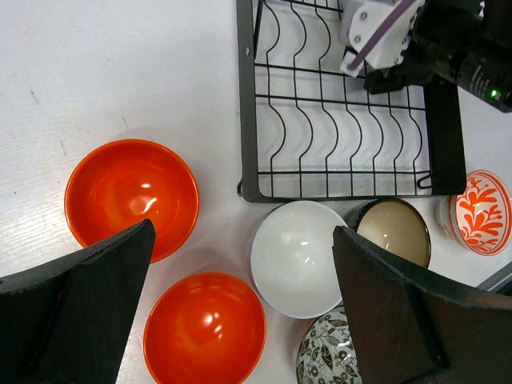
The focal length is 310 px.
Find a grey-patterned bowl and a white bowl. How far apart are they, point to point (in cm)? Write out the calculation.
Grey-patterned bowl: pixel (326, 356), depth ≈ 37.4 cm
White bowl: pixel (292, 262), depth ≈ 37.7 cm
Difference in the image plane ≈ 12.1 cm
Depth difference = 37.7 - 37.4 = 0.3 cm
Distance = √(difference in the image plane² + depth difference²) = √(12.1² + 0.3²) = 12.1 cm
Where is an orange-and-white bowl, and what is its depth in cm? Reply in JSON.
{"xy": [475, 218], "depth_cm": 46.1}
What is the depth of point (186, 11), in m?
0.362
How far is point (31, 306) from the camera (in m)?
0.069
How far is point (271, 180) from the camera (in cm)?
36.3
